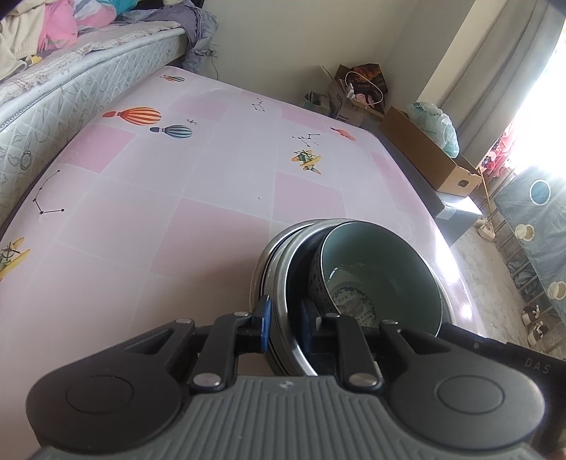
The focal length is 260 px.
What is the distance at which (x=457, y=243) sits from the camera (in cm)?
150.8

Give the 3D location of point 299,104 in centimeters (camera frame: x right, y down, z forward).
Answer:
(10.3, -100.3, 175.0)

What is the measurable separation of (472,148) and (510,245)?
125.8 cm

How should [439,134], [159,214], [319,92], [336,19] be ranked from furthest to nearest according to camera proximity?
[319,92] → [336,19] → [439,134] → [159,214]

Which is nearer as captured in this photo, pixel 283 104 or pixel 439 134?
pixel 283 104

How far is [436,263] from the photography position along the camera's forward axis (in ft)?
1.141

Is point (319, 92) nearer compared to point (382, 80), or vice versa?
point (382, 80)

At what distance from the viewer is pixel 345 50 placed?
1443mm

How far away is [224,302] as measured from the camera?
0.205 metres

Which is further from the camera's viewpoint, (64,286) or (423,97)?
(423,97)

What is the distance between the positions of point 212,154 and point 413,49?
165.4 centimetres

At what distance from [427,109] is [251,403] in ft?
3.747

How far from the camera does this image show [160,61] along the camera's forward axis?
0.968m

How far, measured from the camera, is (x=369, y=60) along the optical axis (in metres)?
1.487

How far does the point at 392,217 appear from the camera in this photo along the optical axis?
380mm

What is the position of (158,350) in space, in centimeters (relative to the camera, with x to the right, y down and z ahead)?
(-4.3, 3.6, 7.6)

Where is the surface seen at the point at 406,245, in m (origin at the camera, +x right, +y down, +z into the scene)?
(0.103, 0.003, 0.208)

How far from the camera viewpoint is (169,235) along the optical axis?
225 millimetres

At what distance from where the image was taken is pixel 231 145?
35.8 centimetres

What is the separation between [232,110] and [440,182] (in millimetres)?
685

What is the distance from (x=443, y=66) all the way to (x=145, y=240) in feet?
5.160

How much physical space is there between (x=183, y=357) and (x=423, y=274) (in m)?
0.193

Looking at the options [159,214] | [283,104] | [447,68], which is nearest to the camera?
[159,214]
